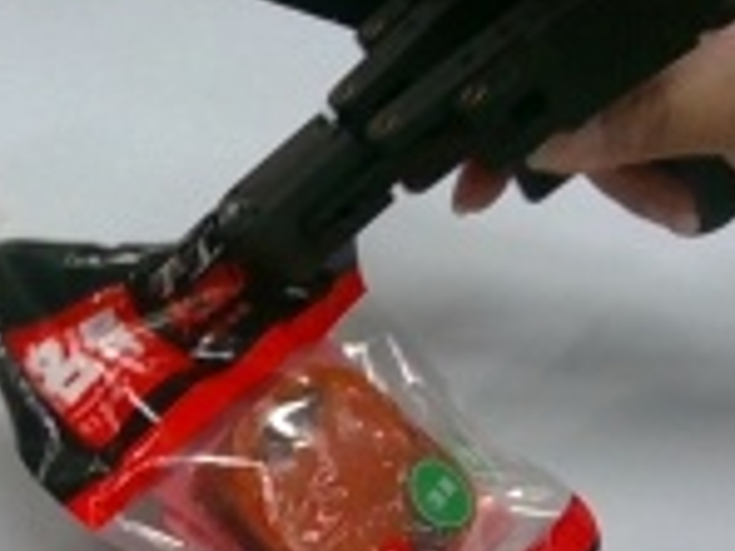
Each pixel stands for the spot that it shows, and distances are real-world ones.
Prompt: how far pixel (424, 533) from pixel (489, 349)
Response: The distance of pixel (424, 533) from pixel (489, 349) is about 125 mm.

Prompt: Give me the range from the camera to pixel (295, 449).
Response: The estimated depth of pixel (295, 449) from the camera is 249 mm.

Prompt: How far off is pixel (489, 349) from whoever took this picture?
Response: The photo places pixel (489, 349) at a depth of 367 mm.

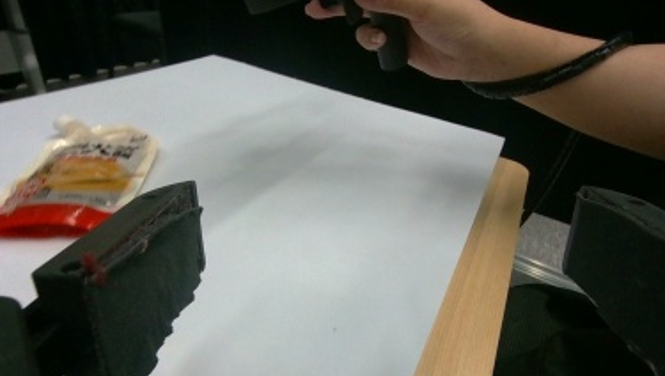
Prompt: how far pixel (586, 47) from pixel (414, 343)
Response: The distance of pixel (586, 47) from pixel (414, 343) is about 249 mm.

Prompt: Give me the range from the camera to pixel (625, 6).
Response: The estimated depth of pixel (625, 6) from the camera is 751 mm.

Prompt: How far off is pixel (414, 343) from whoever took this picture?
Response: The photo places pixel (414, 343) at a depth of 227 mm.

